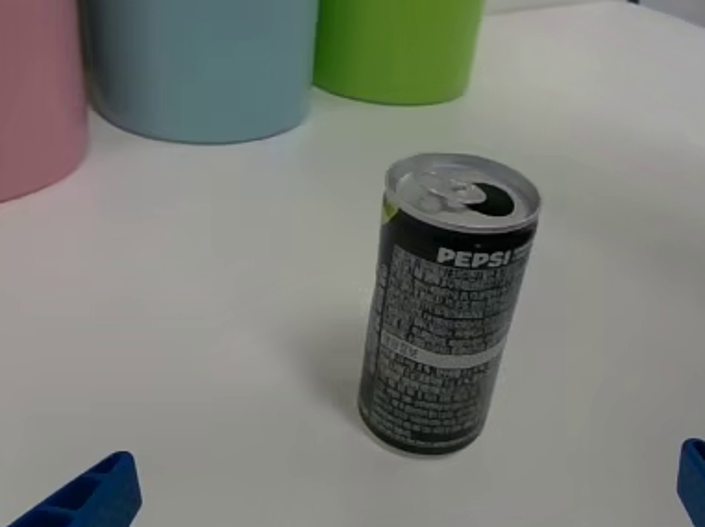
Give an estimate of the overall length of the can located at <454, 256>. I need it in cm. 11.3
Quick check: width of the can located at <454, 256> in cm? 4.7
